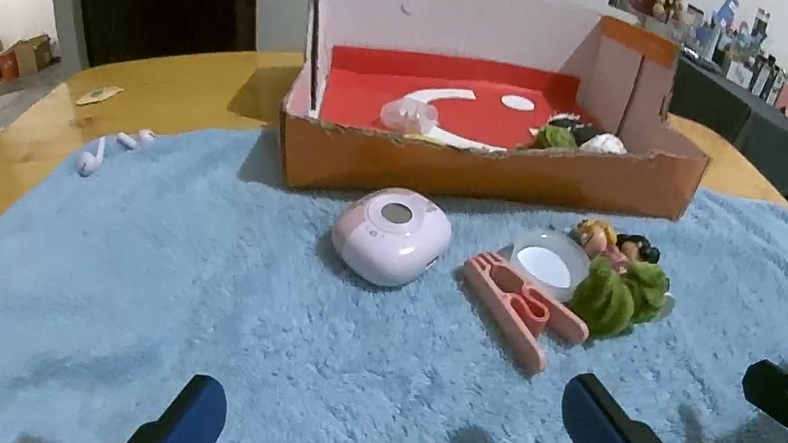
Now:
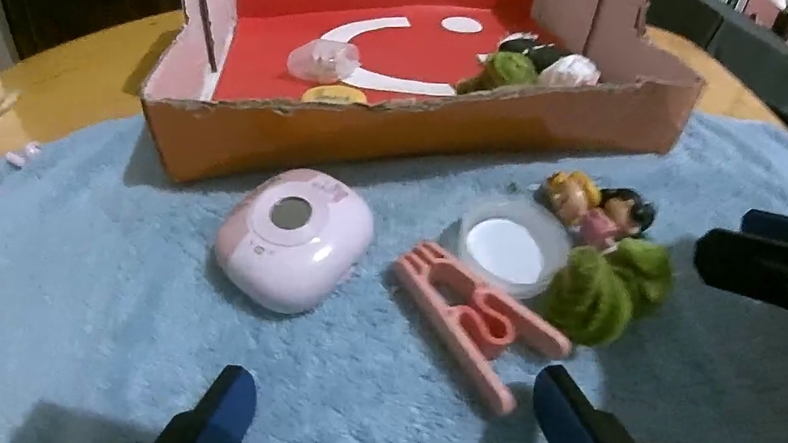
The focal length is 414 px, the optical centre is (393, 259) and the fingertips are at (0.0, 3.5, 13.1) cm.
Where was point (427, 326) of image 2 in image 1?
[485, 309]
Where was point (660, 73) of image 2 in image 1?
[672, 149]
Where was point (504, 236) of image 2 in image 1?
[544, 259]
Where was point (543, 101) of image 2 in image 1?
[579, 163]
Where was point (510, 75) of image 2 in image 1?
[557, 143]
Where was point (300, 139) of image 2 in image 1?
[398, 169]
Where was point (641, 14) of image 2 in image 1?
[665, 103]
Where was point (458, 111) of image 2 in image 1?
[518, 162]
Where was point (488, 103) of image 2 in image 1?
[539, 159]
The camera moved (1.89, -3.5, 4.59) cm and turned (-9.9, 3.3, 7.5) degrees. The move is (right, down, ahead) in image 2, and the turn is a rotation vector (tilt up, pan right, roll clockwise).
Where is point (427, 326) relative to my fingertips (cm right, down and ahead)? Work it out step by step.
Same point in image 1: (485, 309)
Lens distortion: small
Corrected for the turn = (485, 309) rotated by (9.9, -3.3, -7.5) degrees = (461, 227)
Disparity in y = 227 - 326 = -99 px
Pixels from centre = 227 - 259 = -32 px
Depth = (focal length * move down - pixels from centre * move ahead) / disparity = (414 * (-3.5) - (-32) * 4.59) / (-99) = (-1449 - (-146.88)) / (-99) = -1302.12 / (-99) = 13.2 cm
Right of the camera = (x - centre x) * depth / focal length = (427 - 393) * 13.2 / 414 = 1.1 cm
Down from the camera = (y - centre y) * depth / focal length = (326 - 259) * 13.2 / 414 = 2.1 cm
From the fingertips = (right, down, depth) - fingertips = (1.1, 2.1, 13.2) - (0.0, 3.5, 13.1) = (1.1, -1.4, 0.1) cm
Between the fingers? maybe
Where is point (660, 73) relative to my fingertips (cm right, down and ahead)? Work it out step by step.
Same point in image 1: (672, 149)
Lens distortion: too large to triangulate
Depth by eye ≈ 19.7 cm
Right of the camera ≈ 16.5 cm
Down from the camera ≈ -11.5 cm
From the fingertips = (right, down, depth) - fingertips = (16.5, -11.5, 19.7) - (0.0, 3.5, 13.1) = (16.5, -15.0, 6.6) cm
Between the fingers? no
